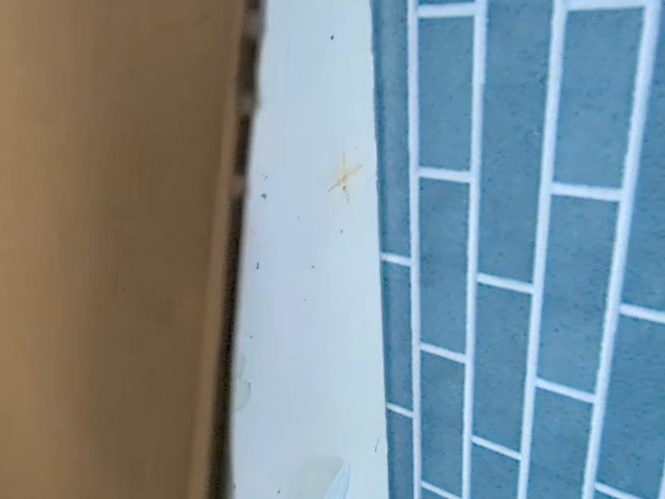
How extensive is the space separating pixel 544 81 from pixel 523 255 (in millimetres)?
99

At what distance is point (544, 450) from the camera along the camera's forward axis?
1.666 ft

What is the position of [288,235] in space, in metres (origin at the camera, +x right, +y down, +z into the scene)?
(-0.027, -0.006, 0.390)

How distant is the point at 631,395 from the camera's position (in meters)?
0.460

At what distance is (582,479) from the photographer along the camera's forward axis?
50.0 cm

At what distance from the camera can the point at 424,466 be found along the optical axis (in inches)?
22.75

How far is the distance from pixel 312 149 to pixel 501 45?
0.119m

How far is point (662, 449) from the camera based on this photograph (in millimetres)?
462

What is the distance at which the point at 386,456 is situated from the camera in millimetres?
547

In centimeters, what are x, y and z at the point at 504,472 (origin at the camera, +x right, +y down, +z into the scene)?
(11.9, 15.5, 53.5)

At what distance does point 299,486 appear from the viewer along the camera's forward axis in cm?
44.5

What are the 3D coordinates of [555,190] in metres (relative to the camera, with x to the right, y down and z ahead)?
(0.119, -0.029, 0.438)

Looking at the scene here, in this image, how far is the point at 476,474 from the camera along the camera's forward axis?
552 mm

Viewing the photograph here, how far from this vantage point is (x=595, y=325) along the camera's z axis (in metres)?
0.455

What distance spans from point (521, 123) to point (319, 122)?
11.9 centimetres
